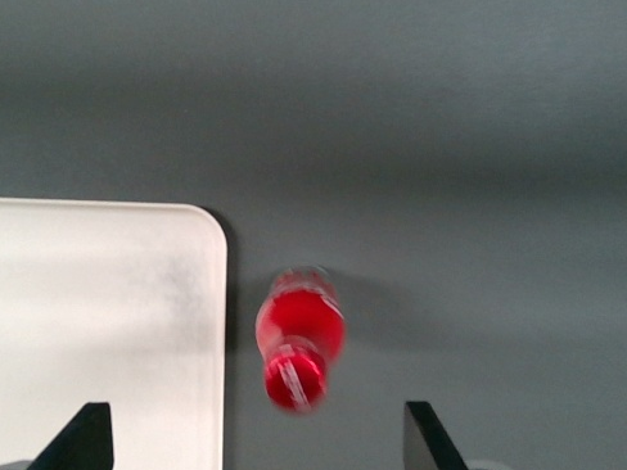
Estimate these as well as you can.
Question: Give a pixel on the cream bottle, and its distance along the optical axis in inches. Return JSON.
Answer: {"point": null, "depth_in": null}

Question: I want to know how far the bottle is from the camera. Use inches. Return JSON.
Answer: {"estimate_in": 9.1}

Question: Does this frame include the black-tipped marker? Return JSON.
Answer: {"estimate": false}

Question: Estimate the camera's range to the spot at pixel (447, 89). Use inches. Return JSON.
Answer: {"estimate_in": 14.6}

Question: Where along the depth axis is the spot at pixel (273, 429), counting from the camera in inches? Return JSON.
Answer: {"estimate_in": 15.1}

